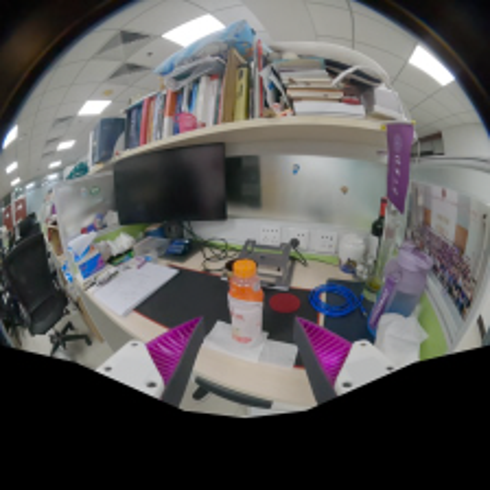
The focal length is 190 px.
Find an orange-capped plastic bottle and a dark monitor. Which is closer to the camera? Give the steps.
Orange-capped plastic bottle: pixel (246, 298), depth ≈ 32.0 cm
Dark monitor: pixel (180, 184), depth ≈ 73.3 cm
Compare the depths: 32.0 < 73.3
Closer: orange-capped plastic bottle
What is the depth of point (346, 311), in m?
0.431
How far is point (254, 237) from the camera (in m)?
0.814
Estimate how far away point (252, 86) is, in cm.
44.2
